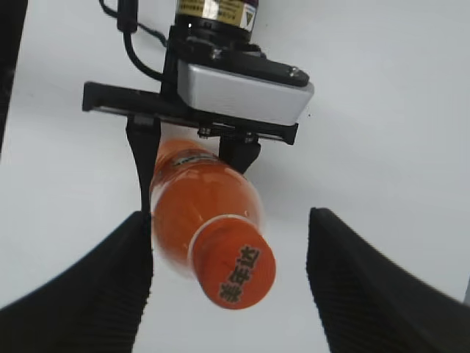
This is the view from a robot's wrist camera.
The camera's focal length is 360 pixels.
Input: Suppose a person claims the bottle @ 206,207 is closer to the lens than the label @ 233,12. Is that person right or wrong?
Output: right
Input: If you cropped rows off the top of the photo one at a time, which of the label @ 233,12 or the orange cap @ 233,262 would disappear first?
Output: the label
Input: In a camera frame with z pointing forward, is the z-offset from the label @ 233,12 to the bottle @ 206,207 positive or negative?
Output: negative
